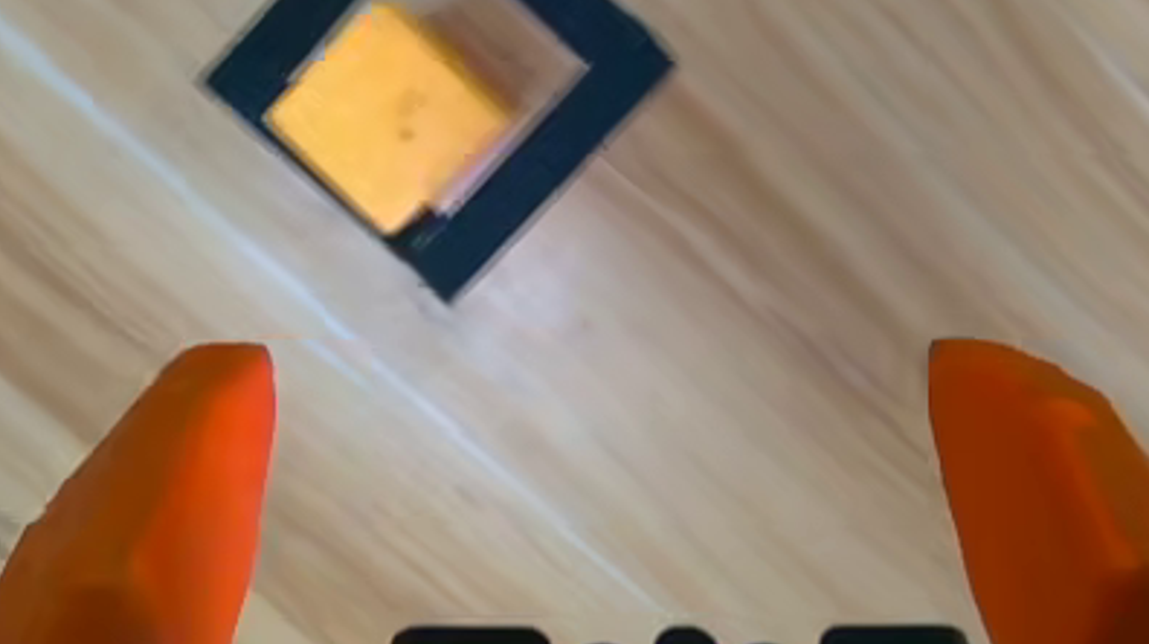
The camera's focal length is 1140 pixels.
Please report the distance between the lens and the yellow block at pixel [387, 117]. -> 26.5 centimetres
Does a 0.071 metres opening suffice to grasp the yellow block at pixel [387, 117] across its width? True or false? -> true
